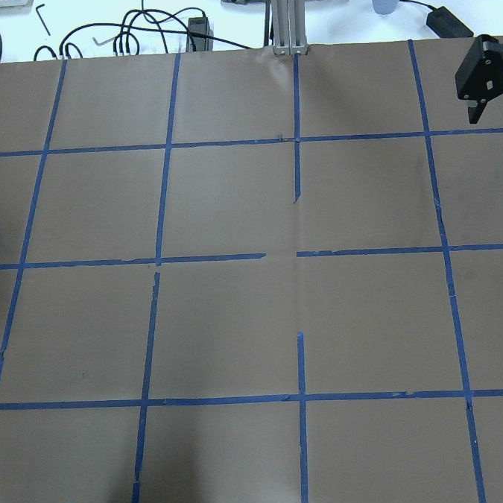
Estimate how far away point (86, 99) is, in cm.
105.1
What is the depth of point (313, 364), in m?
0.80
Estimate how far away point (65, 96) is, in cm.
105.9
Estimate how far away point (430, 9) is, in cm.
119.7
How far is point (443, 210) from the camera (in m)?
0.90
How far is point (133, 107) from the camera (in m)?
1.04
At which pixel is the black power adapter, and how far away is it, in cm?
(441, 21), 116.4 cm
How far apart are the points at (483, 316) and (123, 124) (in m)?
0.76
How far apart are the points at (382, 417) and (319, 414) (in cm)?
9.3
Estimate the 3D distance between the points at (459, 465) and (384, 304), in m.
0.26
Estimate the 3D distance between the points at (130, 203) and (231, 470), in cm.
49.6
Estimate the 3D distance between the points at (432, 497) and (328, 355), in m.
0.24
